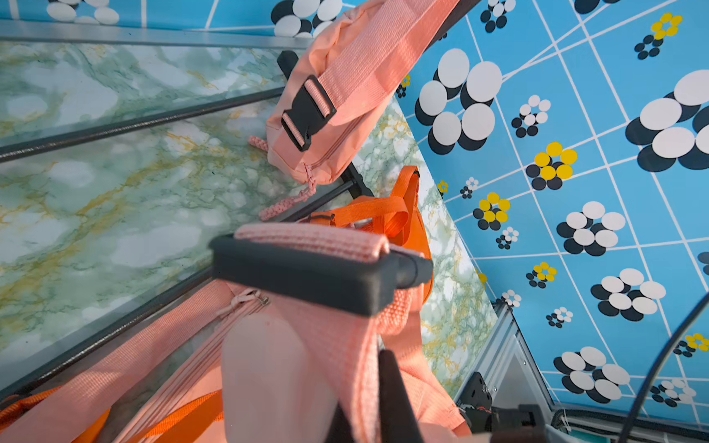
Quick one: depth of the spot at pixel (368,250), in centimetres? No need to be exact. Roughly 6 centimetres
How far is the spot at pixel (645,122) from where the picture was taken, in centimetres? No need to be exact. Roughly 44 centimetres
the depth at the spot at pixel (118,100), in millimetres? Roughly 346 millimetres
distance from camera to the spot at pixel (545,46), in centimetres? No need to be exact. Roughly 50 centimetres
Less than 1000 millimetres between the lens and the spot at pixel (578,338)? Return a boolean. True
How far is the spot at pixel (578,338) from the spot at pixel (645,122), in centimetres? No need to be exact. Roughly 47 centimetres
